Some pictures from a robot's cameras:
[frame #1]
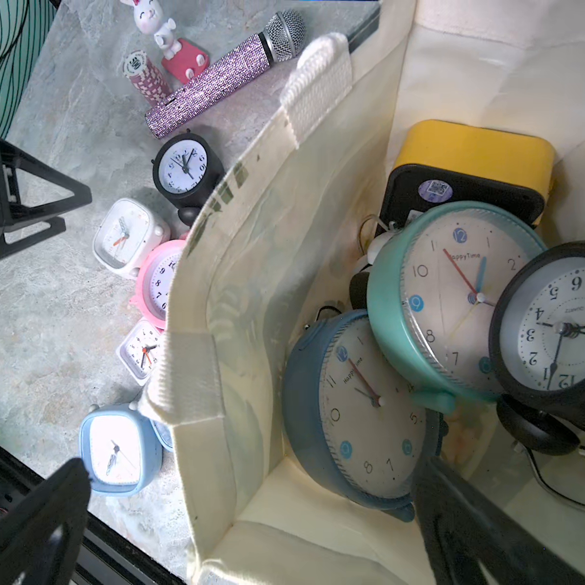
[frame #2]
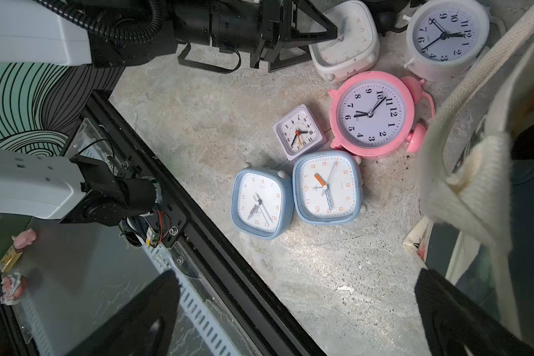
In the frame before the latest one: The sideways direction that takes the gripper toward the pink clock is left.
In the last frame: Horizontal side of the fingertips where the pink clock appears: right
